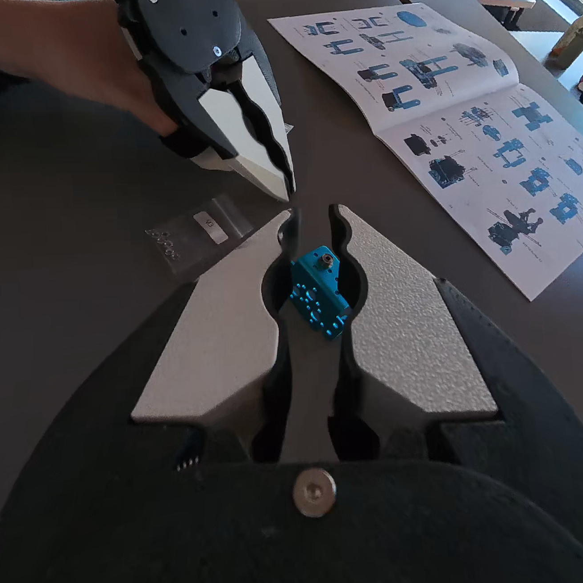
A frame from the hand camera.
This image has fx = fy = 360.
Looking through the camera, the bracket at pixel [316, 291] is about 224mm away.
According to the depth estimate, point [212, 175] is 281mm from the camera.
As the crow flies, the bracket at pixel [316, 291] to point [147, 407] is 160mm.
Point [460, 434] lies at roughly 63mm from the camera.
